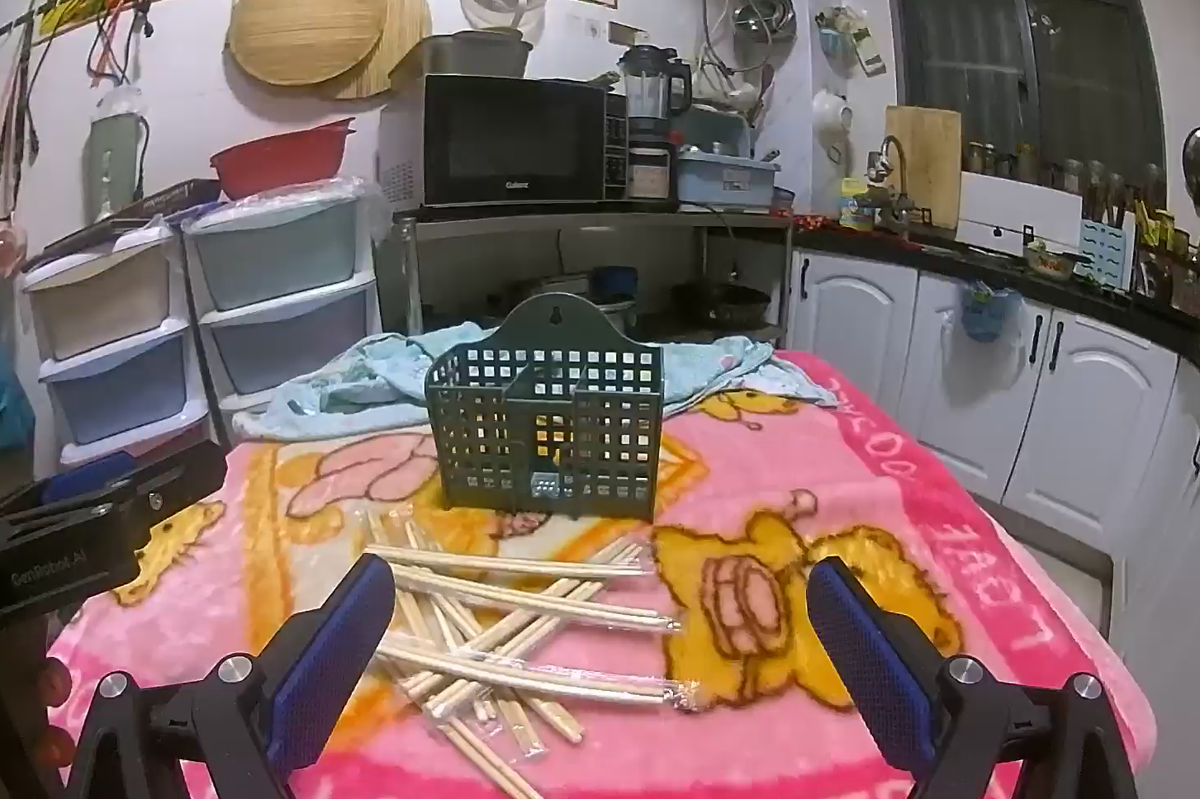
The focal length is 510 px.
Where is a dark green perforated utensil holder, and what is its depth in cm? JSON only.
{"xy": [545, 427], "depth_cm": 37.1}
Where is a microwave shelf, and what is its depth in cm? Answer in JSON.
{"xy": [552, 226], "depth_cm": 94.5}
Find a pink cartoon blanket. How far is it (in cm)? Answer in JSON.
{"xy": [870, 540], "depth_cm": 35.4}
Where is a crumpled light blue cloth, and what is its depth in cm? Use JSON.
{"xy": [376, 374], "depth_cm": 59.0}
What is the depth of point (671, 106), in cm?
106.7
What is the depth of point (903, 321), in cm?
123.6
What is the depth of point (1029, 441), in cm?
100.0
